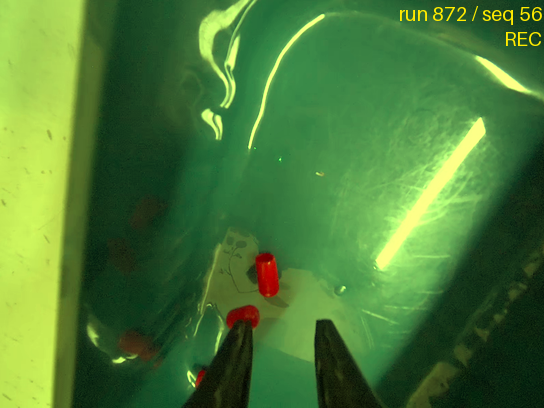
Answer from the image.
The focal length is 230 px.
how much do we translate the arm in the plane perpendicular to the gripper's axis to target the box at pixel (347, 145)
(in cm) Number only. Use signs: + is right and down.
(+2.8, -6.3)
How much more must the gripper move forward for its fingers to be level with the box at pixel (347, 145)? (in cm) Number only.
3.6
